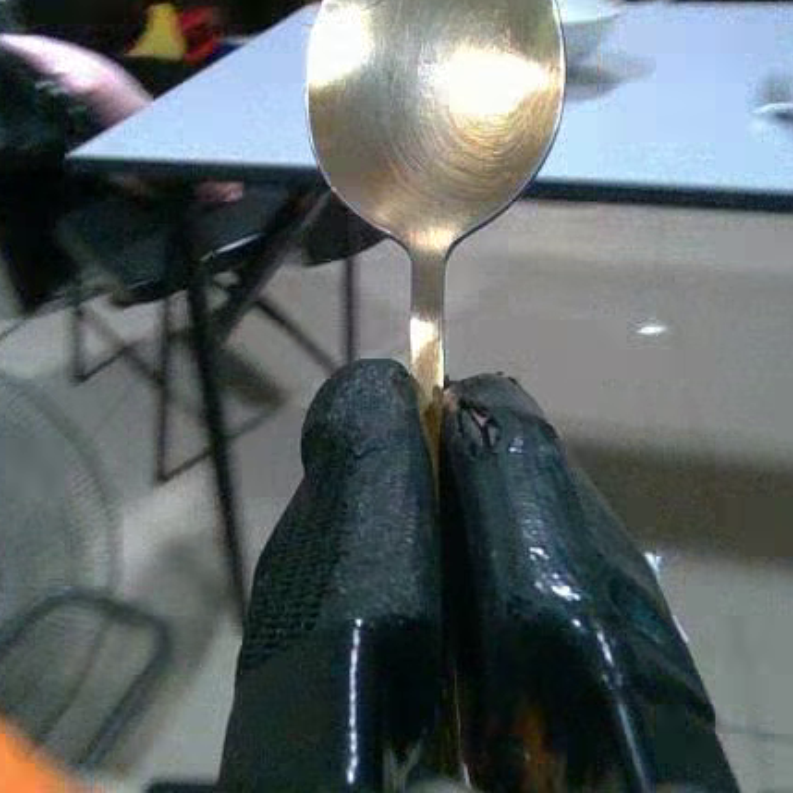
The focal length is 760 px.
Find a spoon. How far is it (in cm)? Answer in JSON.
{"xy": [437, 73], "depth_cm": 12.0}
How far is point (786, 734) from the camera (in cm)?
85.4
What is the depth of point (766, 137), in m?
0.570
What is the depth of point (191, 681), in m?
0.912
